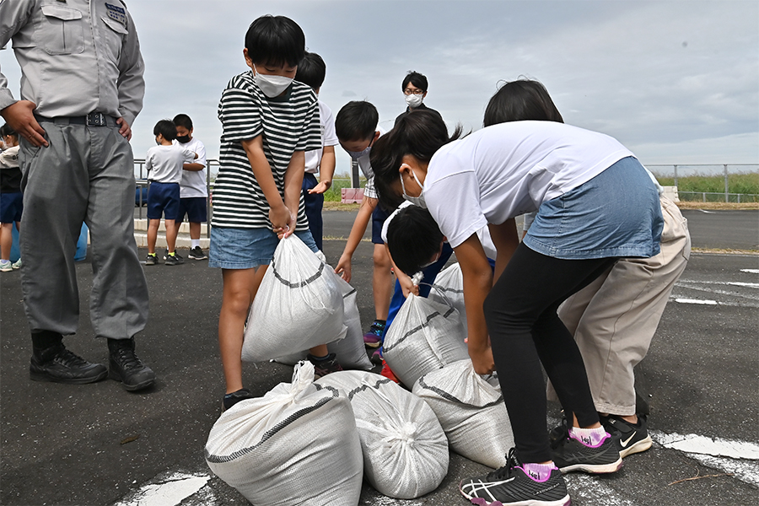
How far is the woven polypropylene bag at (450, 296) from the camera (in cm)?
318.8
